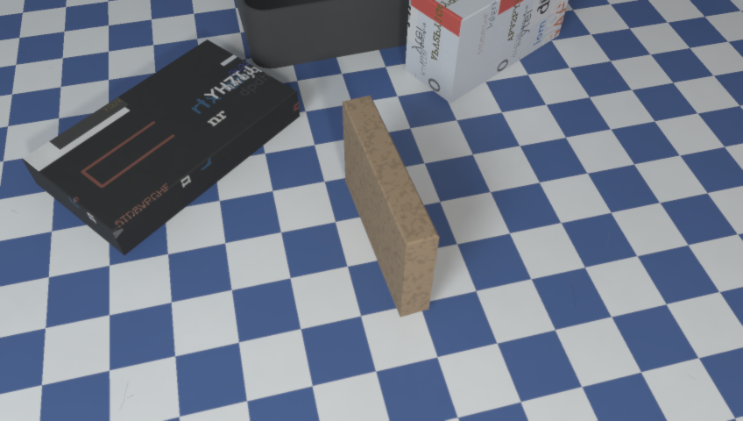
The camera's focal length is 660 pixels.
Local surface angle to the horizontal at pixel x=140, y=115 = 0°
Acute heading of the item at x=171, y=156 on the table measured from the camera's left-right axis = 51°
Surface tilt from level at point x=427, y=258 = 90°
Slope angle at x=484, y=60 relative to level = 90°
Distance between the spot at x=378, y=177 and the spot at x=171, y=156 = 13.6cm
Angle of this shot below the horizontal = 52°
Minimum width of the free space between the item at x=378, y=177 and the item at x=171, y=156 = 5.9cm
